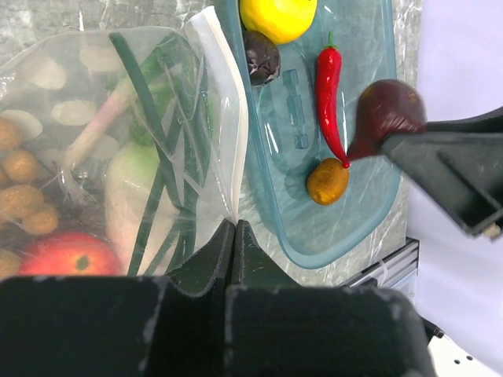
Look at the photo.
What is the fingertip distance to the yellow round fruit at <281, 20>? A rough figure will do. Reply in plain English.

My estimate: 250 mm.

How far are the pincers' tips from the red chili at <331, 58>? A rough figure will do. Reply in plain English.

341 mm, roughly.

Compared with the jaws, is the teal tray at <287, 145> on the left or the right? Reply in plain English.

Should be right.

How far forward must the end effector still travel before its fingertips draw level with the teal tray? A rough figure will do. Reply in plain English.

Still 231 mm.

